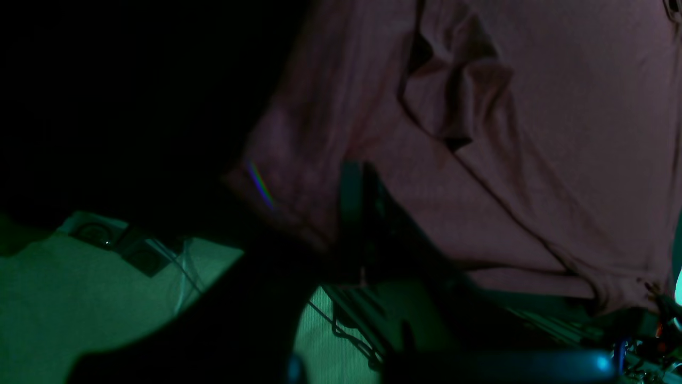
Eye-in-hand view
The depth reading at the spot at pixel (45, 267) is 69 centimeters.
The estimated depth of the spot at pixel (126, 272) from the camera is 76 centimeters.
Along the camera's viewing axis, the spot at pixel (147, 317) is 79 centimeters out.
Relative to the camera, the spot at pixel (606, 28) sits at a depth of 28 centimeters.
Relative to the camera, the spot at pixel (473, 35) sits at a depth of 19 centimeters.
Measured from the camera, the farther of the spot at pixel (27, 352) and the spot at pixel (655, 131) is the spot at pixel (27, 352).
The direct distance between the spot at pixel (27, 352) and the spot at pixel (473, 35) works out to 112 centimeters.
